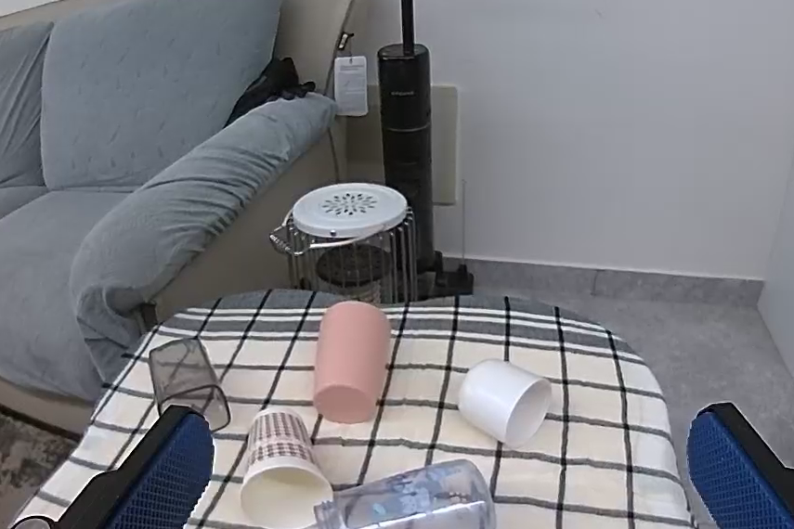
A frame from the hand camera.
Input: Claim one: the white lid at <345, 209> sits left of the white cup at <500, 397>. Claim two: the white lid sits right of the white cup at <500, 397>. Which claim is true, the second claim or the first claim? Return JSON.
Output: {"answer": "the first claim"}
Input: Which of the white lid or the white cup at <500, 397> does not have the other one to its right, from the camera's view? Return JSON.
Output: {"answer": "the white cup"}
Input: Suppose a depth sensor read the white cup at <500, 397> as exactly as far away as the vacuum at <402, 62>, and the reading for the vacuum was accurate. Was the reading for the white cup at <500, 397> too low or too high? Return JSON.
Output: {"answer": "too high"}
